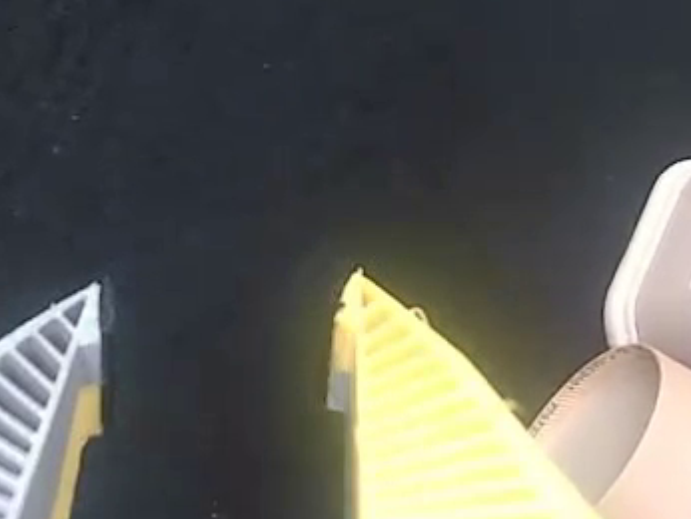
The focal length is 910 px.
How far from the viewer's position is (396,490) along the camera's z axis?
9.8 centimetres

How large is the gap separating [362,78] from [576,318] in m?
0.080

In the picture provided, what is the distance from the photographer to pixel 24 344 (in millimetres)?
105

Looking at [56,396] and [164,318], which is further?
[164,318]

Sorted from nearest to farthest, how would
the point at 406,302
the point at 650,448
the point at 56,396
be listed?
the point at 56,396
the point at 650,448
the point at 406,302

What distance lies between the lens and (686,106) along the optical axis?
0.888 feet

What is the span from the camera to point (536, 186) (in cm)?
24.6

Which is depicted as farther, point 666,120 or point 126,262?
point 666,120

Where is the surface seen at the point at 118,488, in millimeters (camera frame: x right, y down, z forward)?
(-47, 48, 190)

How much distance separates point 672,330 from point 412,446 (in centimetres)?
14.2

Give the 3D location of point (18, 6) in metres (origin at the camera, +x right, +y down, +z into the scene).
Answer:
(-0.076, -0.059, 0.200)

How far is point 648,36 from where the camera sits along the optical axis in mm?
271

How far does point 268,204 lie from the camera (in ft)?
0.709

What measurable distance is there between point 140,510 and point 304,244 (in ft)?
0.230

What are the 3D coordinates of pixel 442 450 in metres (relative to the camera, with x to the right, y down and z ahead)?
(0.010, 0.021, 0.104)

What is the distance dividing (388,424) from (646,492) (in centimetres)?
8.4

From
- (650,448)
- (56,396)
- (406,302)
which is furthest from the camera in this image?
(406,302)

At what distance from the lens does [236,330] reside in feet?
0.679

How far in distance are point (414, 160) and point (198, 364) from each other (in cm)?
7.6

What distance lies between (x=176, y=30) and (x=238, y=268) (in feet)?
0.199

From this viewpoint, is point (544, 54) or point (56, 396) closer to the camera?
point (56, 396)

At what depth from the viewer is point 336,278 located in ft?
0.719

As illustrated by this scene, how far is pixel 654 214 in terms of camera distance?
0.252 metres
